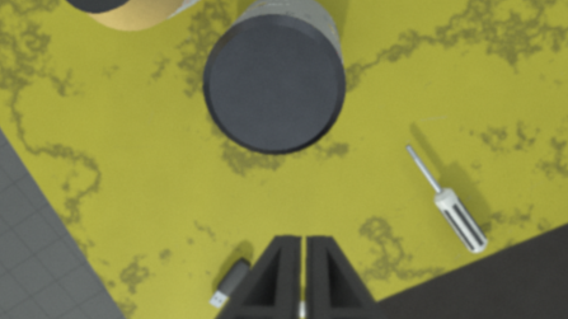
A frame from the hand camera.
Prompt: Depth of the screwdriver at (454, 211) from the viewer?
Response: 0.428 metres

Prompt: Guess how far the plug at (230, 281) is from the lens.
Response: 0.457 metres

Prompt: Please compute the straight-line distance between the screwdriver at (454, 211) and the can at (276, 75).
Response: 0.190 metres

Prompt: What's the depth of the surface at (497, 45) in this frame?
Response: 0.405 metres

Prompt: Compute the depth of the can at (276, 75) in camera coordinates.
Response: 0.295 metres

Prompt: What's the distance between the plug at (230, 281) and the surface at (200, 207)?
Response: 0.056 metres

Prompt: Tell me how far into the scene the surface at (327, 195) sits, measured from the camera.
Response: 0.444 metres

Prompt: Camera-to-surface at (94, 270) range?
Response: 0.472 metres

